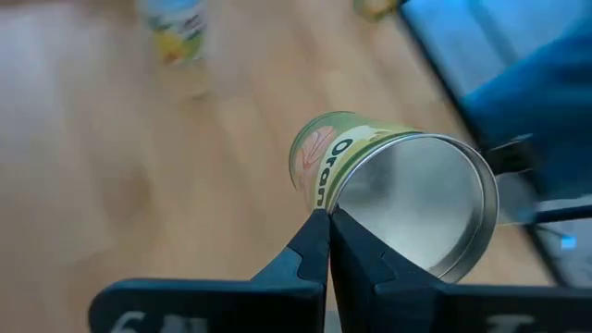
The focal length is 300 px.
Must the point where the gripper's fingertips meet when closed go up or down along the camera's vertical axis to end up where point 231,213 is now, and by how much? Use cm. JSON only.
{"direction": "down", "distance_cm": 2.7}

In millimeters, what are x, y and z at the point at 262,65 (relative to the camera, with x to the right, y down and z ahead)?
(-46, -132, 376)

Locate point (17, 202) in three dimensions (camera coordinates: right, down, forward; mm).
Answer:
(-250, 29, 263)

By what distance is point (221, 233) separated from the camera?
30.5cm

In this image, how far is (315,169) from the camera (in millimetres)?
128

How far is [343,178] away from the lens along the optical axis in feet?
0.345

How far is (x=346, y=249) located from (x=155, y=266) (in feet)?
0.852

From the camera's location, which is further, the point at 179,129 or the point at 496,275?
the point at 496,275

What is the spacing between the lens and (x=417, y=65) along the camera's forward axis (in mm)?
454

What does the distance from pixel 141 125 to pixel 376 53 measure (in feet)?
1.079

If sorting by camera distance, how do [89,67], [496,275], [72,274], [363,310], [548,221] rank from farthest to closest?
[548,221], [496,275], [89,67], [72,274], [363,310]

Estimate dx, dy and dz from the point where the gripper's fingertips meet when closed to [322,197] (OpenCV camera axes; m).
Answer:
(-0.001, -0.009, 0.004)

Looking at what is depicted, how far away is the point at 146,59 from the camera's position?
336 millimetres

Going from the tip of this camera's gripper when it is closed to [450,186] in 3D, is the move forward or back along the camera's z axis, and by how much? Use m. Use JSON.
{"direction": "forward", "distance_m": 0.021}

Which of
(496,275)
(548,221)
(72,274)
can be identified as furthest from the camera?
(548,221)

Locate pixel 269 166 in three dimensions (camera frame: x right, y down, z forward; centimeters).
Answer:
(-3.3, -0.4, 34.1)

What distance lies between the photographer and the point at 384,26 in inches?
18.02

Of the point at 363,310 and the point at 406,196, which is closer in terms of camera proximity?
the point at 363,310

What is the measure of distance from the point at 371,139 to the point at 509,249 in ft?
1.334

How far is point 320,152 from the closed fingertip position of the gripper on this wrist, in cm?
3.5

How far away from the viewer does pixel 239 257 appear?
0.995 feet

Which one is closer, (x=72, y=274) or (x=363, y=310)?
(x=363, y=310)

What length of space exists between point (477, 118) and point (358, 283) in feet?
1.565

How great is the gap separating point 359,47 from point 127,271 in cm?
39.7

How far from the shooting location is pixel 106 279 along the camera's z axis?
0.266 meters

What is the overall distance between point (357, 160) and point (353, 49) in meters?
0.366

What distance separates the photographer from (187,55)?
348 millimetres
